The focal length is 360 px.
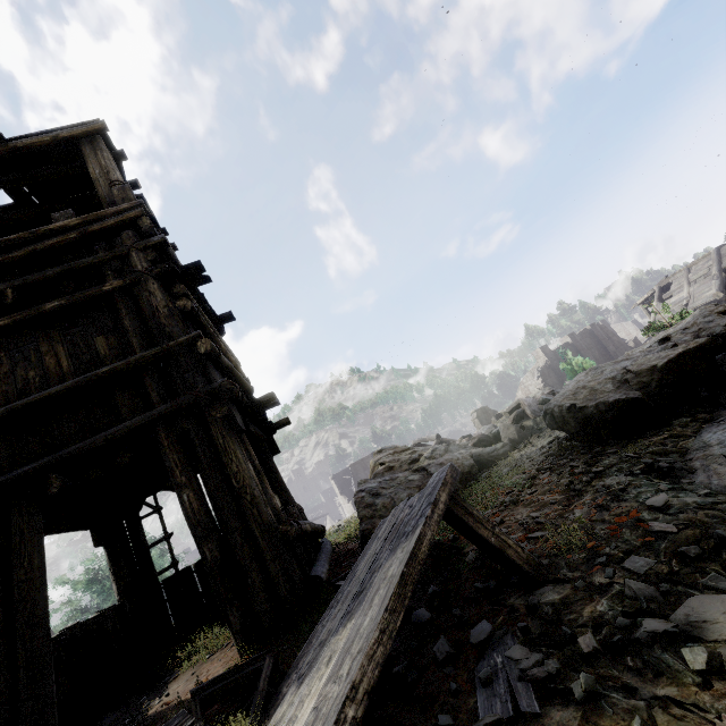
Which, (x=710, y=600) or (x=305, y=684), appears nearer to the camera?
(x=710, y=600)

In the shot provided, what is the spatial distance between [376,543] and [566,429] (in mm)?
3449

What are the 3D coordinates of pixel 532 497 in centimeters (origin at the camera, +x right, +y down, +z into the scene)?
(183, 145, 393)

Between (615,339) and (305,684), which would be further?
(615,339)

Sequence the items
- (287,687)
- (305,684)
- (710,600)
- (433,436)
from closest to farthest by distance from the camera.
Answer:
1. (710,600)
2. (305,684)
3. (287,687)
4. (433,436)

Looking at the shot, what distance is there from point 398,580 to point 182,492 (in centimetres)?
349

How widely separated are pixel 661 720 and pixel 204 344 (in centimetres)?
515

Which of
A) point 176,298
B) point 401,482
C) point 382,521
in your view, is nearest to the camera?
point 382,521

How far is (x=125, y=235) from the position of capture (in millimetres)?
5723

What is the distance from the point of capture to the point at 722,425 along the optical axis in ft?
11.5

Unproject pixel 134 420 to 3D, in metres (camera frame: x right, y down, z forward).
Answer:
(-2.93, 0.73, 4.65)

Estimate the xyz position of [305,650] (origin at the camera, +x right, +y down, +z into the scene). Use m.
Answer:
(-0.42, 2.10, 2.65)

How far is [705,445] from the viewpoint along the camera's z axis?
131 inches

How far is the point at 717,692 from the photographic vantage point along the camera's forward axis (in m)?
1.31

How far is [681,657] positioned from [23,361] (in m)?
7.02

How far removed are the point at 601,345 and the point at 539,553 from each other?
49097mm

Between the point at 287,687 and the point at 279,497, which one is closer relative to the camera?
the point at 287,687

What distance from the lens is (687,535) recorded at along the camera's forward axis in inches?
84.4

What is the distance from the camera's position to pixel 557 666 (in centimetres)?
151

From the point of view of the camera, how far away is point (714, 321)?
516 cm

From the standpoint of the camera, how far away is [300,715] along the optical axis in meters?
1.82

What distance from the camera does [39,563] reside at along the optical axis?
4176 millimetres

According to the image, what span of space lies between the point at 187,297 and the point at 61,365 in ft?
6.19
